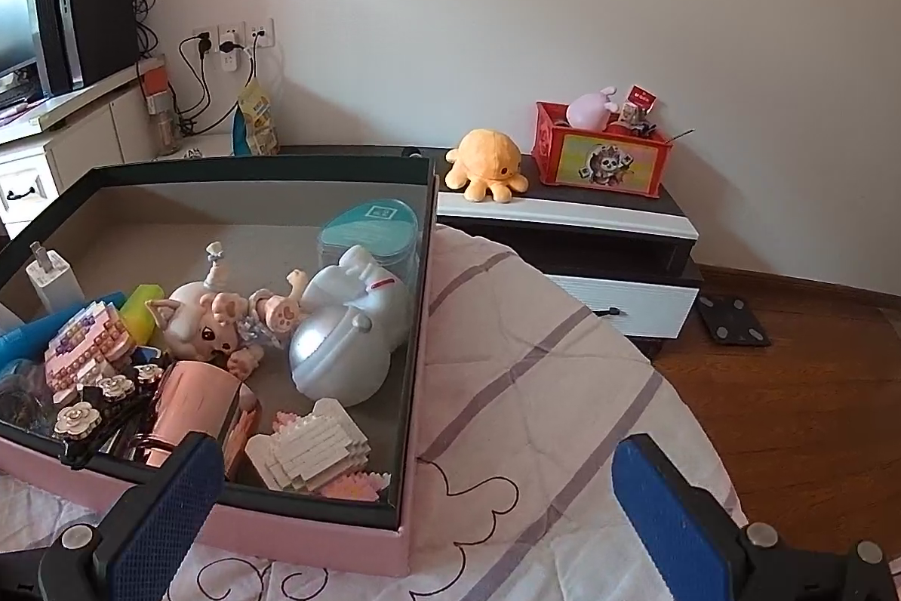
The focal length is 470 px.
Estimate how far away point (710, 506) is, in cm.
7.0
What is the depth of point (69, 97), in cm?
79.4
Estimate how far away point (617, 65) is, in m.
1.05
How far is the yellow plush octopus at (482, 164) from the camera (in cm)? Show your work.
Actual span ≈ 15.2 cm
Endpoints: (453, 164), (519, 166)
Span in the image = sqrt((519 - 453)^2 + (166 - 164)^2) = 66 px
Distance from the camera = focal length * actual span / span in the image = 470 * 15.2 / 66 = 108.2 cm
